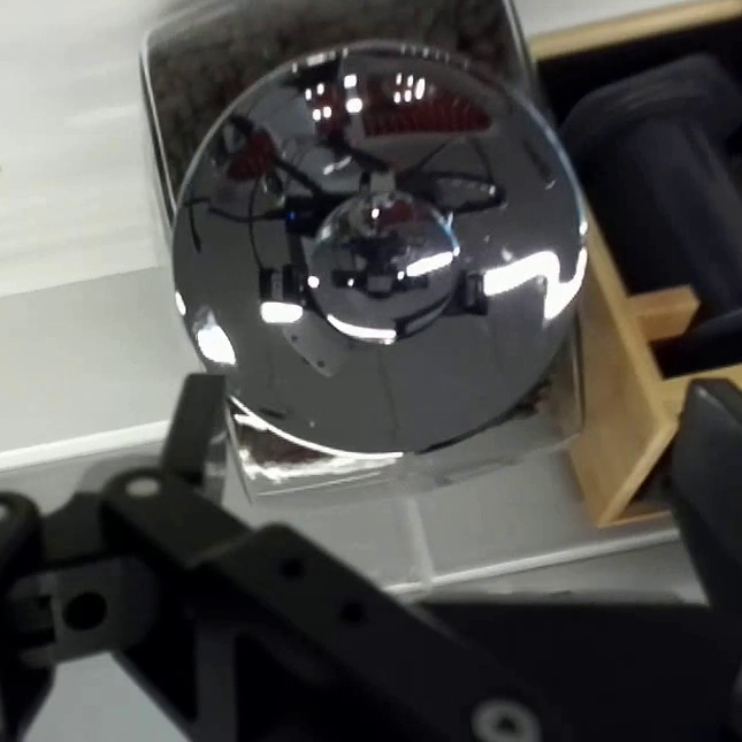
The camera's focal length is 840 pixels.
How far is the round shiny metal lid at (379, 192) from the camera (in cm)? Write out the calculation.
Actual size: about 12.5 cm
Endpoints: (379, 43), (379, 453)
Size in pixels = 453 - 43 = 410 px
Distance from the camera = focal length * actual size / size in pixels = 840 * 12.5 / 410 = 25.6 cm
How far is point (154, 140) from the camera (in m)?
0.286
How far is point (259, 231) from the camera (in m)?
0.262
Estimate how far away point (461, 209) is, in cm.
25.8
